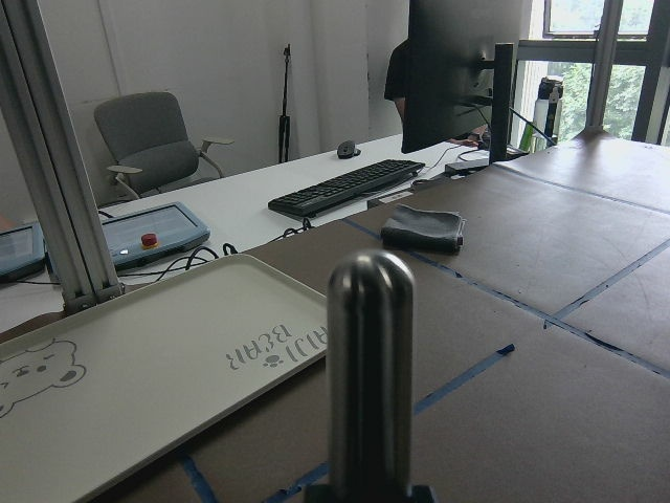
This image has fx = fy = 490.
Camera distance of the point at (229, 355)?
Roughly 52cm.
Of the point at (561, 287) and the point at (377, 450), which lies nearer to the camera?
The point at (377, 450).
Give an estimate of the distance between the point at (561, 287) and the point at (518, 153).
Roughly 78cm.
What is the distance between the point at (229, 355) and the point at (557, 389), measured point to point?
Roughly 32cm.
